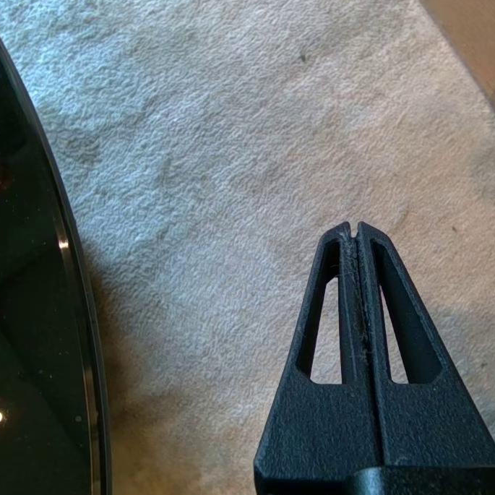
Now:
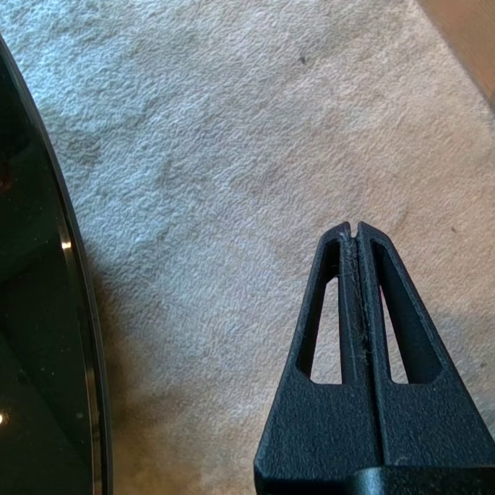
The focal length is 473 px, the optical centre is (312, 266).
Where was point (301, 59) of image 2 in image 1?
[301, 57]
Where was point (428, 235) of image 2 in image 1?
[428, 234]
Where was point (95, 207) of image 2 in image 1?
[94, 205]
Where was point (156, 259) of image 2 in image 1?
[156, 258]
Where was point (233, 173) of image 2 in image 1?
[232, 171]
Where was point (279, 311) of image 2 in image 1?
[279, 310]
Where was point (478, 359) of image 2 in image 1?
[479, 359]
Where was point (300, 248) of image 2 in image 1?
[300, 247]
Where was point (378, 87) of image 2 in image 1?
[379, 86]
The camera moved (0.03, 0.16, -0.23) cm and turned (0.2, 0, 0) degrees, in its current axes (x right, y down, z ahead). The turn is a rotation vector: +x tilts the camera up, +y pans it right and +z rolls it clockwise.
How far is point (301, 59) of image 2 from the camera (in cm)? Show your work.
Same point in image 1: (301, 57)
Lens distortion: small
Corrected for the turn = (301, 57) rotated by (-0.2, 0, 0) degrees = (301, 59)
Disparity in x = 301 − 301 = 0 px, too small to triangulate
Estimated depth ≈ 65.4 cm
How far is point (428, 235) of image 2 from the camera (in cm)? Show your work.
Same point in image 1: (428, 234)
Lens distortion: small
Corrected for the turn = (428, 234) rotated by (-0.2, 0, 0) degrees = (428, 236)
Disparity in y = 236 − 235 = 1 px, too small to triangulate
Estimated depth ≈ 64.5 cm
